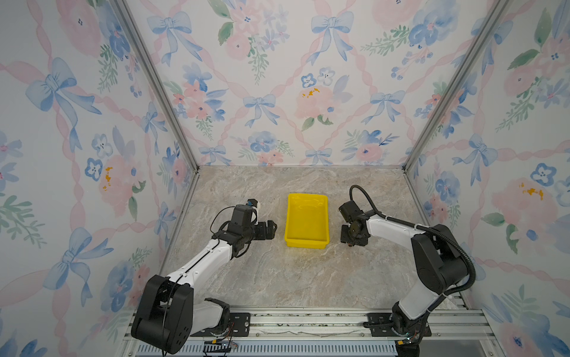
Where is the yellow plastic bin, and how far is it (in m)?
(307, 227), 0.994 m
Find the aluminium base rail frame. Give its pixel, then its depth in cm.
(370, 329), 74.6 cm
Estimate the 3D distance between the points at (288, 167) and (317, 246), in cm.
48.3
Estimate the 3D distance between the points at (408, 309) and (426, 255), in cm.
25.0
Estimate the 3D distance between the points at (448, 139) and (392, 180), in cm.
30.3
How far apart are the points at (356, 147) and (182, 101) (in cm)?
86.2
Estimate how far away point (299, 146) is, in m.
1.157
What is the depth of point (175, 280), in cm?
44.8
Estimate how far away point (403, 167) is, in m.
1.249
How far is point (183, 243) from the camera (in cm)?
94.7
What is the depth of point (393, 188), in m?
1.131
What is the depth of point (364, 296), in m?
0.814
